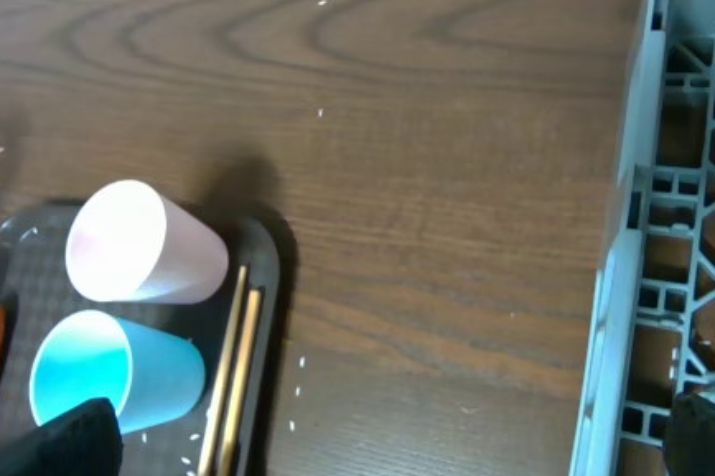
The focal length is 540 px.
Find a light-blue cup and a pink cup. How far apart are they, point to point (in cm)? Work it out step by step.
Light-blue cup: pixel (111, 358), depth ≈ 35.3 cm
Pink cup: pixel (144, 251), depth ≈ 33.3 cm
Offset across the image ≈ 7.8 cm
Depth offset = 35.3 - 33.3 = 2.0 cm
Distance = √(offset across the image² + depth offset²) = √(7.8² + 2.0²) = 8.1 cm
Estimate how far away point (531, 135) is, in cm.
35.3
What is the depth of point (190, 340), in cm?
39.1
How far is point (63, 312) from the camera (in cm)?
43.8
